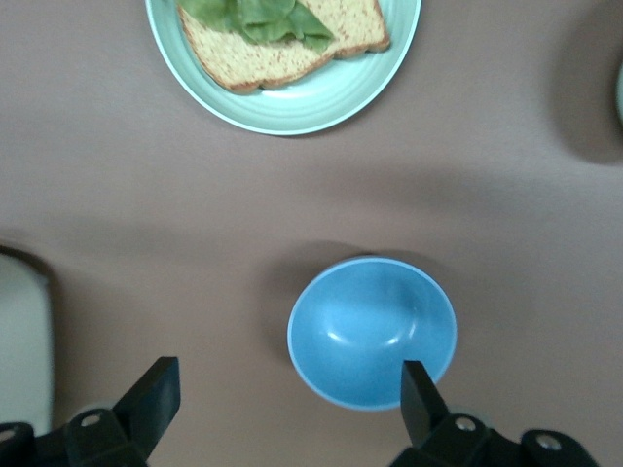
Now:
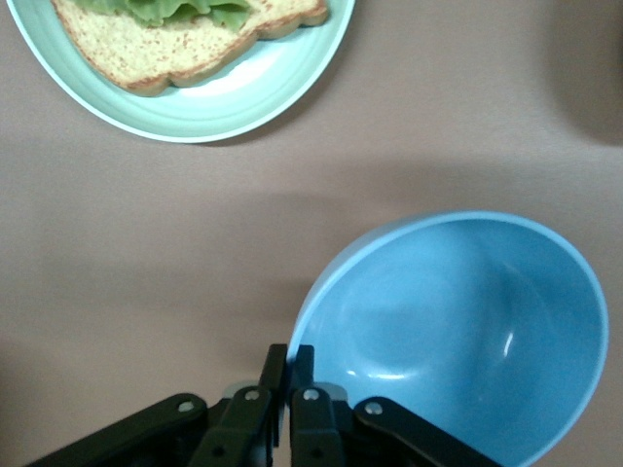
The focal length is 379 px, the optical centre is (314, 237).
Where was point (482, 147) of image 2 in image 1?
[495, 156]
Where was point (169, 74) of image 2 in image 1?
[264, 80]
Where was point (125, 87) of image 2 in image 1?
[227, 87]
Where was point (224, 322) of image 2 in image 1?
[278, 279]
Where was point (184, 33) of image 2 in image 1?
[279, 51]
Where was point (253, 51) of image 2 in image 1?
[327, 67]
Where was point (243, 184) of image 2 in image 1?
[306, 170]
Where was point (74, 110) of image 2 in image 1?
[178, 100]
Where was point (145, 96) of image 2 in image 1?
[239, 95]
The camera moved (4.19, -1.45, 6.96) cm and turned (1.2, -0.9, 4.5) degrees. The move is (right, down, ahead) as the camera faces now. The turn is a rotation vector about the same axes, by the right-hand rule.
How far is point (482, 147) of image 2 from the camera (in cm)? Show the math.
In image 1: (495, 156)
Lens distortion: small
Without the rotation = (495, 156) rotated by (-1.2, 0.9, -4.5) degrees = (495, 149)
Shift in x = 495 − 482 = 13 px
Pixels from centre = 495 − 314 = 181 px
Depth = (focal length × move right − pixels from centre × move ahead) / shift = (379 × 4.19 − 181 × 6.96) / 13 = (1588.01 − 1259.76) / 13 = 328.25 / 13 = 25.2 cm
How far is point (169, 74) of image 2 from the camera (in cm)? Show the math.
In image 1: (264, 80)
Lens distortion: small
Without the rotation = (264, 80) rotated by (-1.2, 0.9, -4.5) degrees = (259, 94)
Shift in x = 259 − 169 = 90 px
Pixels from centre = 259 − 314 = -55 px
Depth = (focal length × move right − pixels from centre × move ahead) / shift = (379 × 4.19 − (-55) × 6.96) / 90 = (1588.01 − (-382.8)) / 90 = 1970.81 / 90 = 21.9 cm
